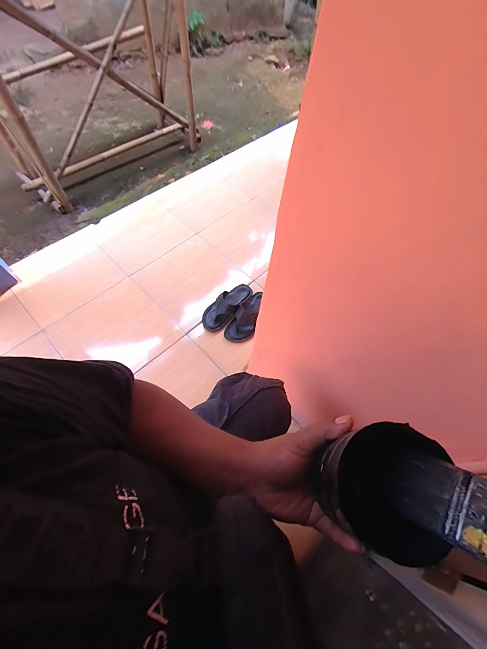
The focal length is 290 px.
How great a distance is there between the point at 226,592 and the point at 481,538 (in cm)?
16.4

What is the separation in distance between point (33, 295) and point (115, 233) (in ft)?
1.468

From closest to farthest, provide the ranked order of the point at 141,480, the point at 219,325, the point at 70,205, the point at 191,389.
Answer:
the point at 141,480 → the point at 191,389 → the point at 219,325 → the point at 70,205

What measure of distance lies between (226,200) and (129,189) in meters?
1.106

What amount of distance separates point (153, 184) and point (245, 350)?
1.678 m

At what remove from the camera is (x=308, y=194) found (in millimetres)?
396

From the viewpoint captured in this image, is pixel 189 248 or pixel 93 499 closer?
pixel 93 499

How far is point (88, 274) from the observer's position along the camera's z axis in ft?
4.107

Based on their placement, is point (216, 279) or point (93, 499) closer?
point (93, 499)

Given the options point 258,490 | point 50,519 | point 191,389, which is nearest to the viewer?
point 50,519

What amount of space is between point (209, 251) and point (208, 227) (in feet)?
0.598

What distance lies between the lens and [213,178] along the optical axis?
5.106ft

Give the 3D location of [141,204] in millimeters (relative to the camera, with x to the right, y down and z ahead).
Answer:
(-528, -622, 1474)

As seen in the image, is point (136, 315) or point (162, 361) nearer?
point (162, 361)

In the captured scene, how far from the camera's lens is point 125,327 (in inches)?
45.67

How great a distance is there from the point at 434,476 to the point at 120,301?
48.60 inches

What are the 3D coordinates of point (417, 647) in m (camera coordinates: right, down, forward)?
(0.444, 0.825, 0.731)

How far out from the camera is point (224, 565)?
20.2cm

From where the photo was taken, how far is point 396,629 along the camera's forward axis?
0.747 m

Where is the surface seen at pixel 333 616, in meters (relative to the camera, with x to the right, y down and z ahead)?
(0.237, 0.772, 0.756)

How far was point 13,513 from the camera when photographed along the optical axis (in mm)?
149

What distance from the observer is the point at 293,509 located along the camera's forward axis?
0.288m

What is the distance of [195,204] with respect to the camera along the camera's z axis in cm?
152.3
